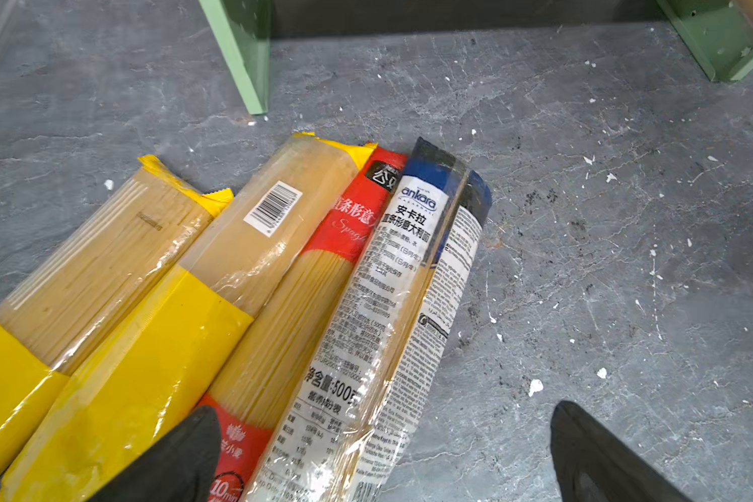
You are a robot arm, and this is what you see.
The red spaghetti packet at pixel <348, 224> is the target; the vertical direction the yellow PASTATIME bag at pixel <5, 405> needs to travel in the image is up.
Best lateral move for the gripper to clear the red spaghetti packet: right.
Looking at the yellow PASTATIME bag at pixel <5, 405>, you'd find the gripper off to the right in this shot.
